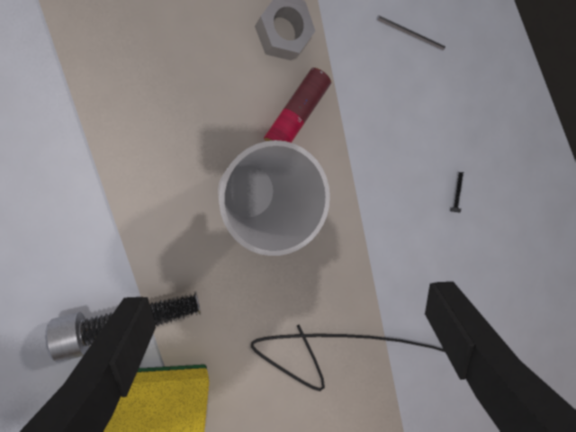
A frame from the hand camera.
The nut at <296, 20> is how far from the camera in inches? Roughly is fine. 11 in from the camera.
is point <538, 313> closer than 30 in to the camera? Yes
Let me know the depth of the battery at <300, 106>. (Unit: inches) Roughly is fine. Its depth is about 11 in.
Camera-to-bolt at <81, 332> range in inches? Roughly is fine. 10 in or so.
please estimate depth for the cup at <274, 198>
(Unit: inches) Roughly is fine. I'd estimate 12 in.
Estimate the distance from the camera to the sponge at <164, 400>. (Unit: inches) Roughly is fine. Looks like 11 in.
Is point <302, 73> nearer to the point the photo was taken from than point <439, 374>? Yes
